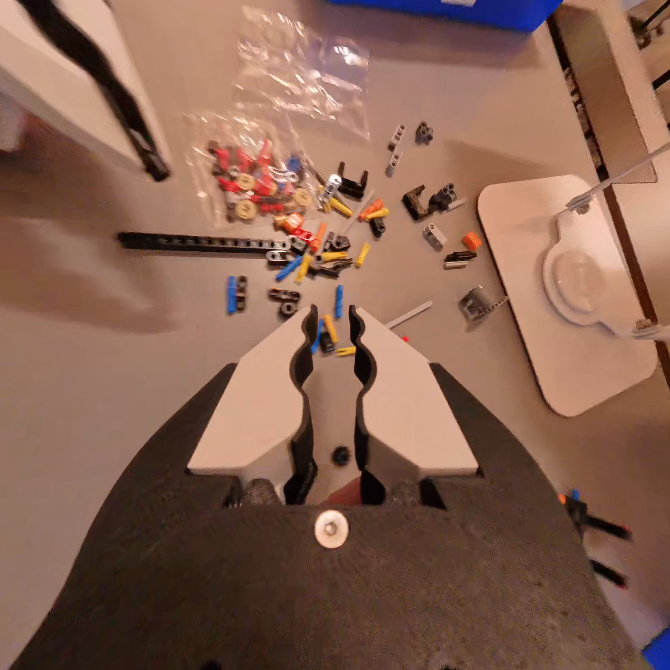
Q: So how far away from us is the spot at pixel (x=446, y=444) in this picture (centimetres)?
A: It's 6.8cm away.
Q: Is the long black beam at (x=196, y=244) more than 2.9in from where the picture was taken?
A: Yes
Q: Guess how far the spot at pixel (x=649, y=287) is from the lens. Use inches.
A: I'd say 12.5in.
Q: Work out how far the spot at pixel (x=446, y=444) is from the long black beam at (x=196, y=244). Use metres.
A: 0.185m or so.
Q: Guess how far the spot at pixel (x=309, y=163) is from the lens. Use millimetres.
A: Close to 217mm.
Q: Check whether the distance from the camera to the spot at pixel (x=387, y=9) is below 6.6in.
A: No
